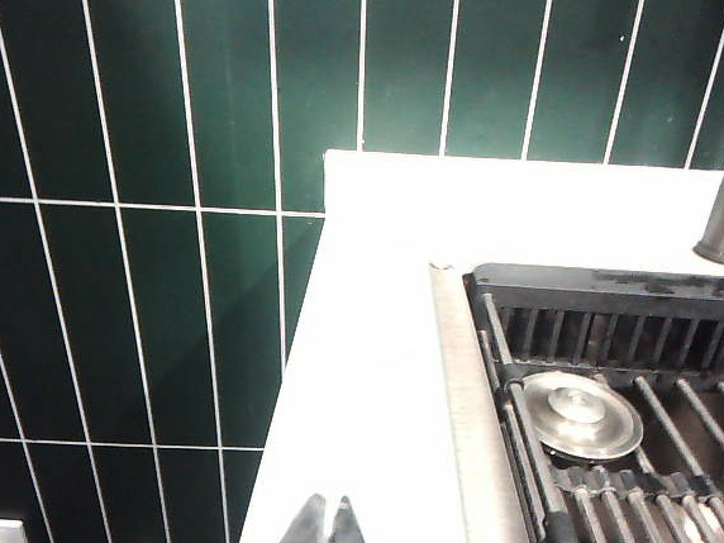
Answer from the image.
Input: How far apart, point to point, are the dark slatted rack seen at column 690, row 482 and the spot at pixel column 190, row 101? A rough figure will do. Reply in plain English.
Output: The Euclidean distance from the dark slatted rack seen at column 690, row 482 to the spot at pixel column 190, row 101 measures 49 cm.
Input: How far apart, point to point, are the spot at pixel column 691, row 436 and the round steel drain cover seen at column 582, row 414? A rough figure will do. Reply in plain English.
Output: The Euclidean distance from the spot at pixel column 691, row 436 to the round steel drain cover seen at column 582, row 414 measures 10 cm.
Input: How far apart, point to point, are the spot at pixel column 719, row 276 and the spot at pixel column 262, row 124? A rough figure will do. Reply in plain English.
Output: The Euclidean distance from the spot at pixel column 719, row 276 to the spot at pixel column 262, row 124 measures 41 cm.
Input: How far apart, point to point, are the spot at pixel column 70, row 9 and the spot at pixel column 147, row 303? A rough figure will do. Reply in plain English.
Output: The Euclidean distance from the spot at pixel column 70, row 9 to the spot at pixel column 147, row 303 measures 28 cm.
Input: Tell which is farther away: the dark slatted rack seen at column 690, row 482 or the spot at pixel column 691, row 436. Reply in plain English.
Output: Measured from the camera, the farther of the dark slatted rack seen at column 690, row 482 and the spot at pixel column 691, row 436 is the spot at pixel column 691, row 436.
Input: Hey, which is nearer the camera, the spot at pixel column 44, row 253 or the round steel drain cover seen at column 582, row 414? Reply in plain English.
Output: Of the spot at pixel column 44, row 253 and the round steel drain cover seen at column 582, row 414, the lower depth value goes to the round steel drain cover seen at column 582, row 414.
